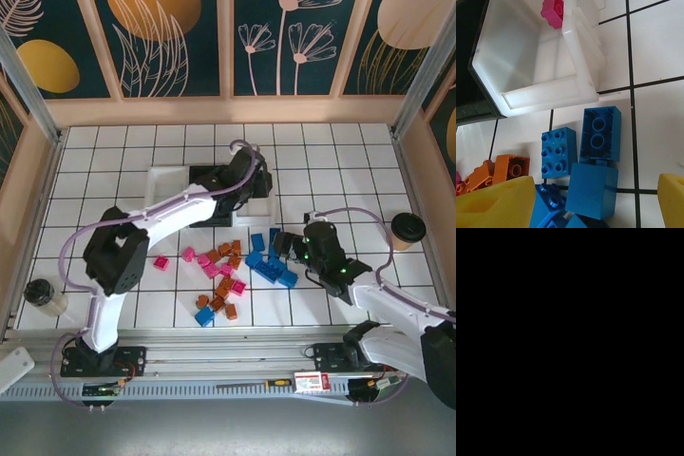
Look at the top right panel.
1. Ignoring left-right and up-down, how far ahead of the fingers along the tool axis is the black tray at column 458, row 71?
~9 inches
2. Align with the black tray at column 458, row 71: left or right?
left
